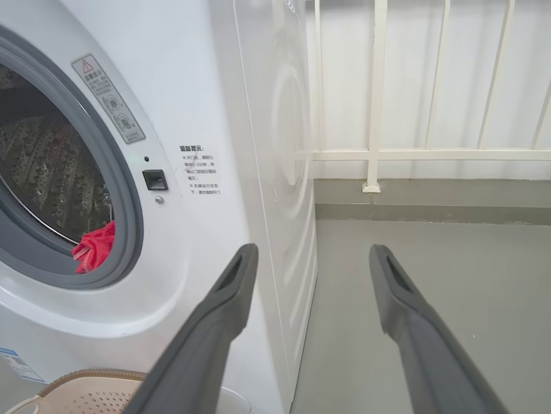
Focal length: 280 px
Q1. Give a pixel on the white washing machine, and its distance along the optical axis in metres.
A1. (213, 114), 0.247 m

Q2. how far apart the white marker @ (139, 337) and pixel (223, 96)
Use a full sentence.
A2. I'd need a view that shows the white marker, and this one doesn't.

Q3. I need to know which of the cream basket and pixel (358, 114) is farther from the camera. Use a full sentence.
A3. Of the cream basket and pixel (358, 114), the one with the larger depth is pixel (358, 114).

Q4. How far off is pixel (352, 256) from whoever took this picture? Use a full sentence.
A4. Pixel (352, 256) sits 0.935 m from the camera.

